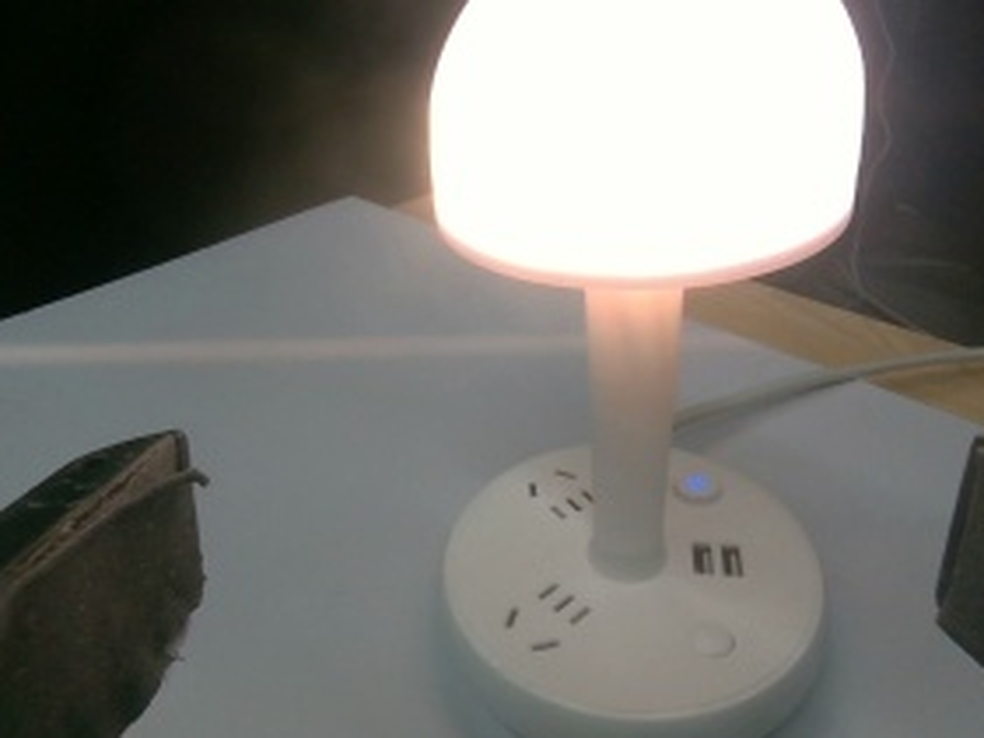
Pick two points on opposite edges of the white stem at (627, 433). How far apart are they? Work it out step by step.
True size: about 1.9 cm
Edges: (597, 433), (670, 433)
Size in pixels = 670 - 597 = 73 px
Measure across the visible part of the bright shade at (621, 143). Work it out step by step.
True size: about 8.3 cm
Edges: (432, 143), (859, 143)
Size in pixels = 859 - 432 = 427 px
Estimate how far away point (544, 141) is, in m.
0.14
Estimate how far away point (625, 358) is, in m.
0.18
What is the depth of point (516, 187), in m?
0.14
